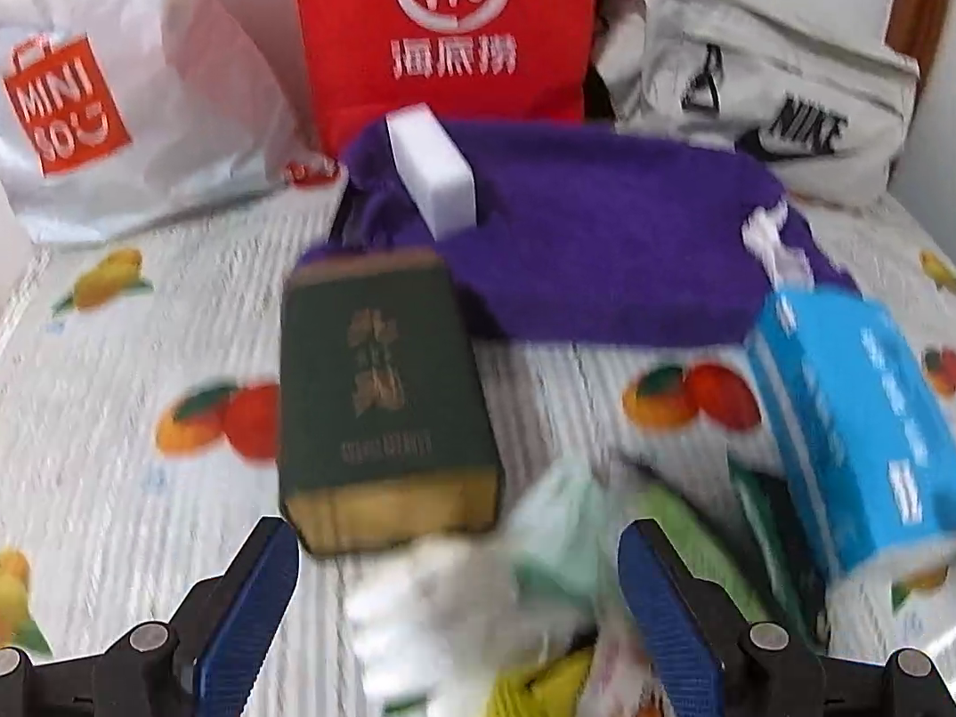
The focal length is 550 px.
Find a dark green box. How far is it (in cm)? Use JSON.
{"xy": [378, 399], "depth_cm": 19.7}
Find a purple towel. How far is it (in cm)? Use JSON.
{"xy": [601, 230], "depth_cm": 36.7}
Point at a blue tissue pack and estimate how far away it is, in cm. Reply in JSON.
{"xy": [859, 426], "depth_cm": 19.7}
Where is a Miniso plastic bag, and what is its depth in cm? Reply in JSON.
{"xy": [93, 35], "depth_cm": 22.3}
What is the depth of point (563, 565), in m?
0.20
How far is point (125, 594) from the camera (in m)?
0.20
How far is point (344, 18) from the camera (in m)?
0.33
